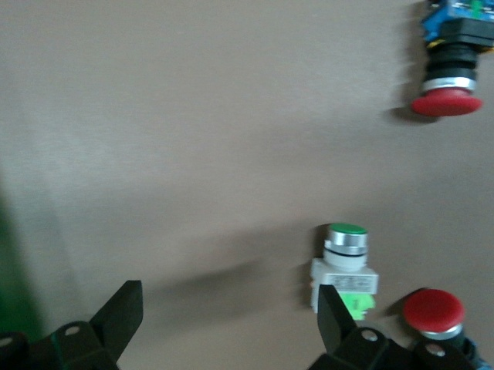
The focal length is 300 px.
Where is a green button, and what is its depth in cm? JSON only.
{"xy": [340, 227], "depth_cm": 19.9}
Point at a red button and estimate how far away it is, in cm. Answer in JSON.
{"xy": [433, 310], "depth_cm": 21.2}
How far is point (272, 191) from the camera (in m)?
0.212
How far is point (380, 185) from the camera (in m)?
0.216
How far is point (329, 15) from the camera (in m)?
0.198
